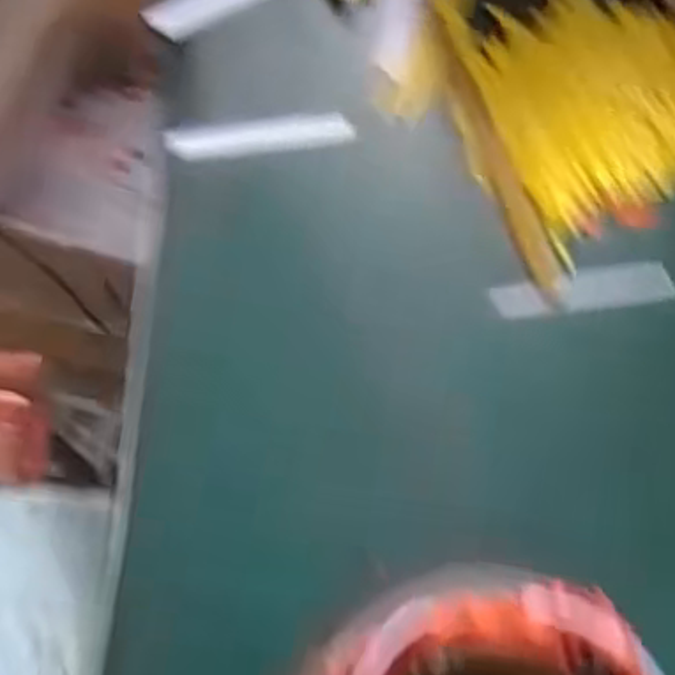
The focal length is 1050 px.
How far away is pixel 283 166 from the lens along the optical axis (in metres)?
0.77

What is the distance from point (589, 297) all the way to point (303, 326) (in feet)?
0.88

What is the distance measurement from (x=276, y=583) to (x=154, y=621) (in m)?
0.10

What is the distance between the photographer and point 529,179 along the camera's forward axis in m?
0.64

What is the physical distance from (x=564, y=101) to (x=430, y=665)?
1.257 feet

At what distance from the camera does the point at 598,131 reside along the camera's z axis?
63.8 cm

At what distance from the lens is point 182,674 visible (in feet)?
2.58

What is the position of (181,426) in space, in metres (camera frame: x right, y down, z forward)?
(-0.119, 0.069, 0.843)

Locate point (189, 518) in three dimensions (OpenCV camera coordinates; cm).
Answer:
(-11.1, 13.9, 83.5)

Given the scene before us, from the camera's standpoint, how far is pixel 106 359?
3.881ft

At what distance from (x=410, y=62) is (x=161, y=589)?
43.5 cm

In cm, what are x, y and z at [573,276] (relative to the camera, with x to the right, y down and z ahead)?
(14.1, -3.7, 61.0)

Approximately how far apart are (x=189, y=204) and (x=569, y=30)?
0.32 meters

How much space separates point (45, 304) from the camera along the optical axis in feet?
3.24

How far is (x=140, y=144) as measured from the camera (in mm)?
1263

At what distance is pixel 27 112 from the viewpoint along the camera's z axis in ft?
4.24

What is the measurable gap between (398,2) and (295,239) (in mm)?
194

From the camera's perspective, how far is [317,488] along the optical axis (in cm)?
81.1
